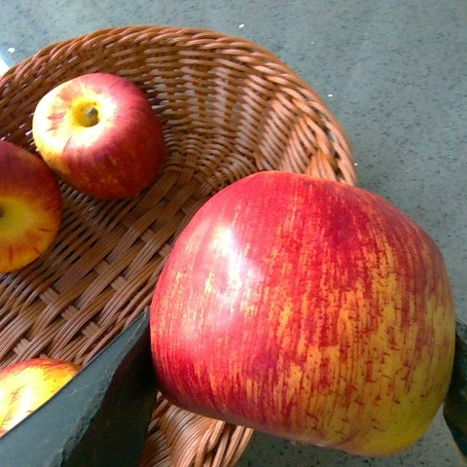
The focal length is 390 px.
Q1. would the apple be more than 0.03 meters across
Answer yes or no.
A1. Yes.

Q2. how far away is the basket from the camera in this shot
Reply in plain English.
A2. Close to 0.250 meters.

